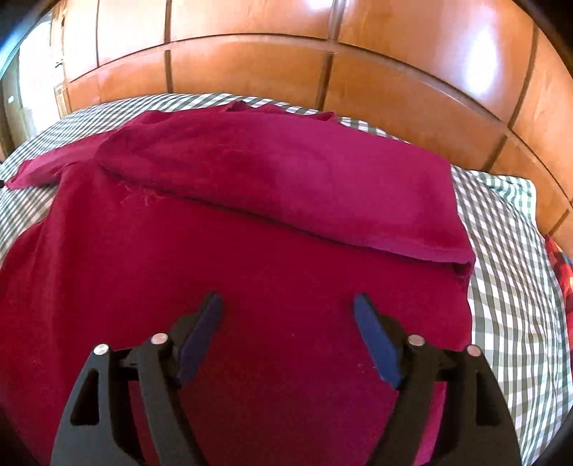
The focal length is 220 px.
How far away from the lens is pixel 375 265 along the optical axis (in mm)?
137

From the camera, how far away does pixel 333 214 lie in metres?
0.146

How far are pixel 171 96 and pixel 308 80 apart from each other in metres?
0.287

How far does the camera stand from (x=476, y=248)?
180mm

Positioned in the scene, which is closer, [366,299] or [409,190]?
[366,299]

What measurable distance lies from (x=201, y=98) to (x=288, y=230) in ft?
1.146

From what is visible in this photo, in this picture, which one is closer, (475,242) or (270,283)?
(270,283)

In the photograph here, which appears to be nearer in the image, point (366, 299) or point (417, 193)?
point (366, 299)

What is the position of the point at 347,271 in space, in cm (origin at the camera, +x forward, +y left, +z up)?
(13.3, -3.7, -2.0)

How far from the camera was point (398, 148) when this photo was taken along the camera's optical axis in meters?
0.183

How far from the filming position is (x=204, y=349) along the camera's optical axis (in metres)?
0.081

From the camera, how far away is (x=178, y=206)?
0.487ft

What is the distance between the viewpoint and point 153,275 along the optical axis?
114mm

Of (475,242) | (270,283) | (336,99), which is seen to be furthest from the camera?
(336,99)

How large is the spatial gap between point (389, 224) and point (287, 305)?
0.295 ft

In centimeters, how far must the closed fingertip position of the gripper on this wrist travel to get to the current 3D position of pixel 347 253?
4.8

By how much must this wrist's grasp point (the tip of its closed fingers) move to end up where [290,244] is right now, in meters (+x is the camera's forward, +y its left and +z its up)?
(0.011, -0.001, 0.033)

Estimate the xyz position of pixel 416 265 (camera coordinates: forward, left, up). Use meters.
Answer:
(0.140, -0.094, -0.019)

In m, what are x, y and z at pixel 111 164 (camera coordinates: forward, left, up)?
(0.164, 0.184, 0.077)

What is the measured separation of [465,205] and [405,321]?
0.756 ft

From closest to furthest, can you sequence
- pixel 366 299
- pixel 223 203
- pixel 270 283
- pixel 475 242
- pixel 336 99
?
pixel 366 299, pixel 270 283, pixel 223 203, pixel 475 242, pixel 336 99

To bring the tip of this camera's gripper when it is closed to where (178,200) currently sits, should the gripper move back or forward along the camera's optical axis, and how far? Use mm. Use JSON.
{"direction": "forward", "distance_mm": 23}

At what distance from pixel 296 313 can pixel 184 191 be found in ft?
0.394

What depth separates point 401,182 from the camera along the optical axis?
0.161 m

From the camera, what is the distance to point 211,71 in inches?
14.22

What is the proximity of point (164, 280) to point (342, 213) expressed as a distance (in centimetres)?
12.2

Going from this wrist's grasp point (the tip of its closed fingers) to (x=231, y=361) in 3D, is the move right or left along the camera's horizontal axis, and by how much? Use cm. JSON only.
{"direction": "left", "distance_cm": 2.9}
